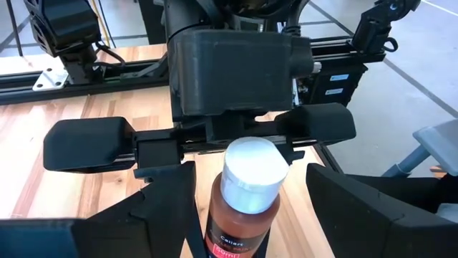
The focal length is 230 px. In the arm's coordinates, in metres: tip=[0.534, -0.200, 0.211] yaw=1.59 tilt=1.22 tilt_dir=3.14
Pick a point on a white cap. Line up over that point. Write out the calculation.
White cap: pixel (252, 168)
Going straight down, the gripper lands at: (252, 171)
Offset right in the image ~ -0.002 m
Offset up in the image ~ -0.010 m
Image right, in the arm's axes = (cos(yaw), sin(yaw)) = (cos(1.59), sin(1.59)) = (-0.019, 1.000)
Image up, in the arm's axes = (-sin(yaw), cos(yaw)) = (-1.000, -0.019)
Move = offset right * image right + offset up * image up = -0.002 * (-0.019, 1.000) + (-0.010) * (-1.000, -0.019) = (0.010, -0.002) m
Goal = tip + move = (0.534, -0.200) + (0.010, -0.002) = (0.544, -0.202) m
Distance to move = sqrt(0.010**2 + (-0.002)**2) = 0.010 m
Lined up before the move (within 0.02 m)? 0.010 < 0.02, so yes
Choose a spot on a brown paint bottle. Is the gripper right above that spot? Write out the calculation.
Brown paint bottle: pixel (242, 214)
Going straight down, the gripper lands at: (252, 171)
Offset right in the image ~ -0.004 m
Offset up in the image ~ -0.017 m
Image right, in the arm's axes = (cos(yaw), sin(yaw)) = (cos(1.59), sin(1.59)) = (-0.019, 1.000)
Image up, in the arm's axes = (-sin(yaw), cos(yaw)) = (-1.000, -0.019)
Move = offset right * image right + offset up * image up = -0.004 * (-0.019, 1.000) + (-0.017) * (-1.000, -0.019) = (0.017, -0.004) m
Goal = tip + move = (0.534, -0.200) + (0.017, -0.004) = (0.551, -0.204) m
Distance to move = sqrt(0.017**2 + (-0.004)**2) = 0.017 m
Lined up (within 0.02 m)? 0.017 < 0.02, so yes
